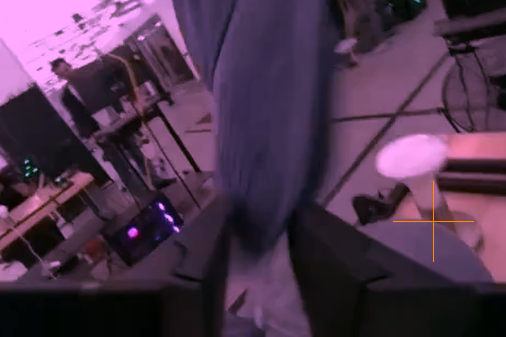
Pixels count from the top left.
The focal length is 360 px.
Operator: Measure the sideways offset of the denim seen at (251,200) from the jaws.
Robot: 2 millimetres left
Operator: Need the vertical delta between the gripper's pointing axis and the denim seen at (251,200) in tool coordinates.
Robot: 6 millimetres up
